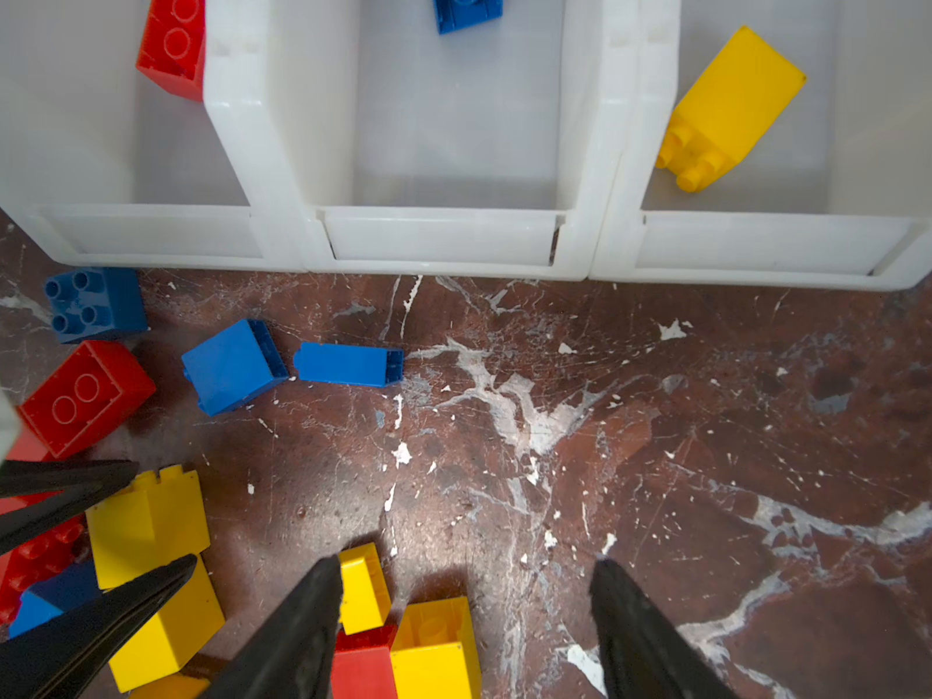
Operator: Does the right side of the frame lie nearer to the yellow brick at 147,525 than the left side does?
[A] no
[B] yes
Robot: [A] no
Operator: If this photo were turned upside down, which would then appear higher in it: the yellow brick at 147,525 or the yellow lego at 749,83?
[A] the yellow lego
[B] the yellow brick
Robot: [B] the yellow brick
Operator: Sweeping a sheet leftward across the whole view, which ends up covered first: the yellow lego at 749,83 or the red lego at 100,384?
[A] the yellow lego
[B] the red lego
Robot: [A] the yellow lego
Operator: From the viewpoint of someone looking back toward the camera, is the yellow brick at 147,525 left of the yellow lego at 749,83?
[A] yes
[B] no
Robot: [B] no
